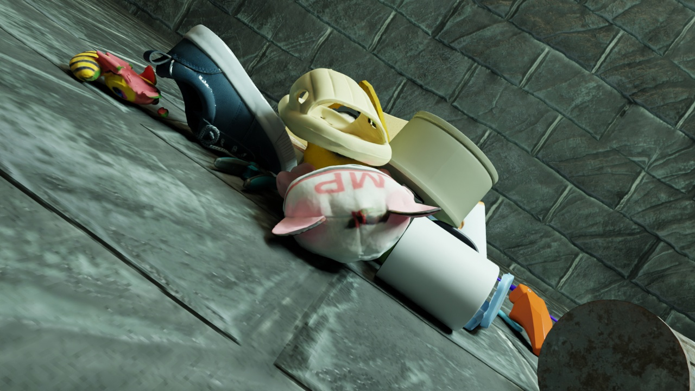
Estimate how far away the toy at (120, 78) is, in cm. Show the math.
Edge pixels: (69, 62), (159, 90)
True size parallel to the image plane ≈ 10.2 cm
Apparent size = √((159 - 69)² + (90 - 62)²) = 94 px
Focal length ≈ 500 px
Depth = focal length × true size / apparent size = 500 × 10.2 / 94 = 54.3 cm
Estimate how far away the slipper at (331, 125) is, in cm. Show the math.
Edge pixels: (278, 105), (389, 141)
True size parallel to the image plane ≈ 13.5 cm
Apparent size = √((389 - 278)² + (141 - 105)²) = 117 px
Depth = focal length × true size / apparent size = 500 × 13.5 / 117 = 57.7 cm
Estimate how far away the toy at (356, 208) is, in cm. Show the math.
Edge pixels: (272, 232), (440, 209)
True size parallel to the image plane ≈ 16.5 cm
Apparent size = √((440 - 272)² + (232 - 209)²) = 170 px
Depth = focal length × true size / apparent size = 500 × 16.5 / 170 = 48.5 cm
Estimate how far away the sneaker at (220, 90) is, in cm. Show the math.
Edge pixels: (189, 30), (289, 170)
True size parallel to the image plane ≈ 20.8 cm
Apparent size = √((289 - 189)² + (170 - 30)²) = 172 px
Depth = focal length × true size / apparent size = 500 × 20.8 / 172 = 60.5 cm
